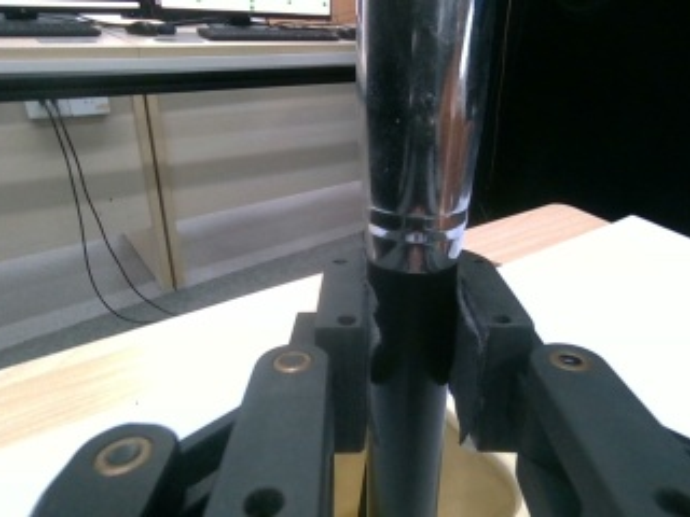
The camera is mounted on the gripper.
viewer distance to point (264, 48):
1.328 m.
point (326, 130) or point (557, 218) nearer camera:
Point (557, 218).
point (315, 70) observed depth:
1.047 m.
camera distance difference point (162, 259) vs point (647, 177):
0.431 m.
